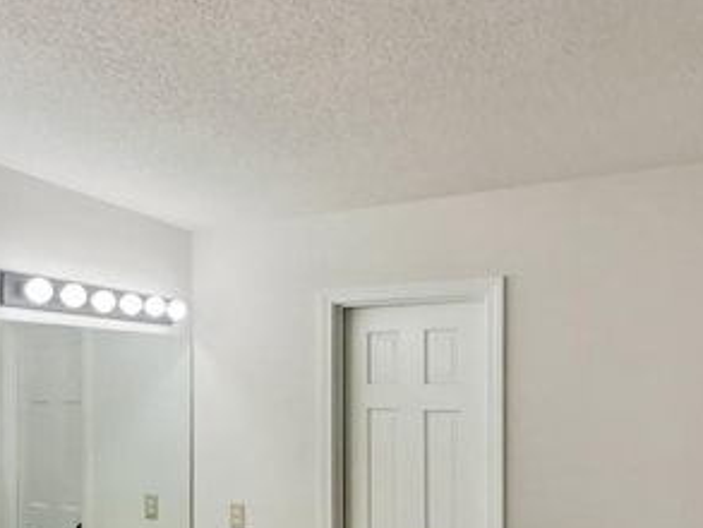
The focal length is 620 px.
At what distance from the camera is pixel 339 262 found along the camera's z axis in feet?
8.38

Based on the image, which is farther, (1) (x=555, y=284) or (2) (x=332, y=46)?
(1) (x=555, y=284)

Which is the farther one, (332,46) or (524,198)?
(524,198)

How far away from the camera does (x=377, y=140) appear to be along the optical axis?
73.7 inches

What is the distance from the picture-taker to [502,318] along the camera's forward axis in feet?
7.47

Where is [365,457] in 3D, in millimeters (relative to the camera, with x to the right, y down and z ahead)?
(49, 809, 2490)

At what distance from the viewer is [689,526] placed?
1.98m

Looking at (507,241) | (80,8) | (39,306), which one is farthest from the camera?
(507,241)

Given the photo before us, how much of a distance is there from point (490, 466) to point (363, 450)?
0.53m

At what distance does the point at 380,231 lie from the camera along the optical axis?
2.52m

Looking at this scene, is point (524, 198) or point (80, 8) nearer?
point (80, 8)

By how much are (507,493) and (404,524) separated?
461 mm

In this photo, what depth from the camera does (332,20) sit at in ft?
4.11

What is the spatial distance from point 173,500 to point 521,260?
173 cm

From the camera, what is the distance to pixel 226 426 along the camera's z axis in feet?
8.50

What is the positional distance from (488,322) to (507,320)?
66mm

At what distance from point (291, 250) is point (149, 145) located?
93 centimetres

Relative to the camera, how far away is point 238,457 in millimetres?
2543

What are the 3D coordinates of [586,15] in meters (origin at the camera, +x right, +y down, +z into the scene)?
(0.41, -0.44, 1.31)

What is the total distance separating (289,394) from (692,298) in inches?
56.3

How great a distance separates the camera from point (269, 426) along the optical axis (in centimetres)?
253

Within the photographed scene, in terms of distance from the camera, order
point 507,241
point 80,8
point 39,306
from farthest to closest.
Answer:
1. point 507,241
2. point 39,306
3. point 80,8

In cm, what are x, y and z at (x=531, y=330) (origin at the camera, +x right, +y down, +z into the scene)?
(60, 25, 226)
